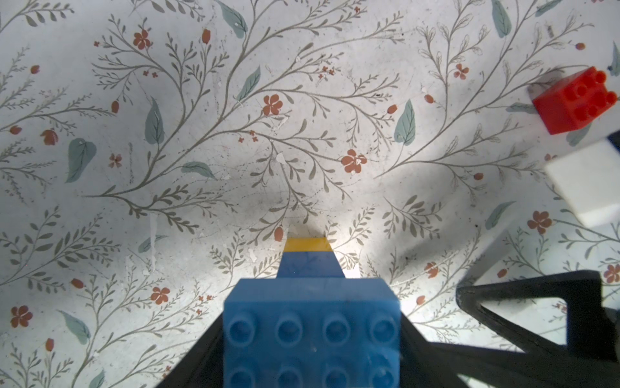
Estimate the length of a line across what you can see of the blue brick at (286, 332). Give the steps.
True size: about 5.3 cm
Edge pixels: (224, 332), (399, 332)
Size in the image = 399 - 224 = 175 px
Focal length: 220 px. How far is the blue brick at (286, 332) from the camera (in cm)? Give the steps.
Depth = focal length * true size / size in the image = 220 * 5.3 / 175 = 6.7 cm
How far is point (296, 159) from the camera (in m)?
0.172
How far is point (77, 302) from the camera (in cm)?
16.7
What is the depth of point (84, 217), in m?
0.165
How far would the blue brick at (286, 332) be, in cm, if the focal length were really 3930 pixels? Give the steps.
Depth = focal length * true size / size in the image = 3930 * 5.3 / 175 = 119.0 cm
